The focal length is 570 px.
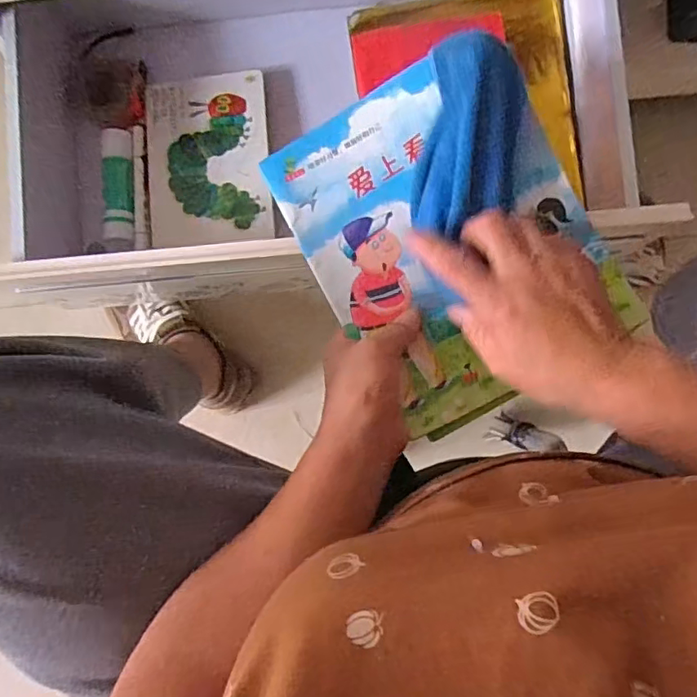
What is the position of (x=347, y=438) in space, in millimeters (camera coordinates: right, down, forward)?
(-1, 58, 365)

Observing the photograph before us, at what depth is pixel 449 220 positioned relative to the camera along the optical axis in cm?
40.3

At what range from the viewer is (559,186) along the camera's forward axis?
0.434 m

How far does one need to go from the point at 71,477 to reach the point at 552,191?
1.272 feet

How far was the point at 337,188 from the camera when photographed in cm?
45.5

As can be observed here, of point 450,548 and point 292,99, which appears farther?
point 292,99

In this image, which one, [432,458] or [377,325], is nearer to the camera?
[377,325]

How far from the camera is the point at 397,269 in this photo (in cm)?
44.5

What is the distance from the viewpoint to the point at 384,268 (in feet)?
1.465

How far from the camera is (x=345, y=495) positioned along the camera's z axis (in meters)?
0.351

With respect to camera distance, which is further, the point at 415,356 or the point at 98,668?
the point at 415,356

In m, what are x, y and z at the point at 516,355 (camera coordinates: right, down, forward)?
(0.107, 0.004, 0.361)

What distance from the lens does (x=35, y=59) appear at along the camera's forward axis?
0.585 metres

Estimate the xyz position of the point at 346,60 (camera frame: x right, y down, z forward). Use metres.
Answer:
(-0.002, -0.314, 0.617)

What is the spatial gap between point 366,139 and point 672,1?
1.563 ft

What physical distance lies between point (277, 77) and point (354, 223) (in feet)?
0.804

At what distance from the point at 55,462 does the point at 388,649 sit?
22.4cm

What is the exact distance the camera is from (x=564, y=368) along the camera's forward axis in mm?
347

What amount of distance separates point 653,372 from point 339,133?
0.288 m

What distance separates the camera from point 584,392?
0.343 metres

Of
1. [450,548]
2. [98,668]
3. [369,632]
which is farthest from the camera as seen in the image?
[98,668]

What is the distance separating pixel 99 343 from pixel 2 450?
18.1 cm

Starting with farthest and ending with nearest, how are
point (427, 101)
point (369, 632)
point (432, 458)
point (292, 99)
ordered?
point (432, 458)
point (292, 99)
point (427, 101)
point (369, 632)
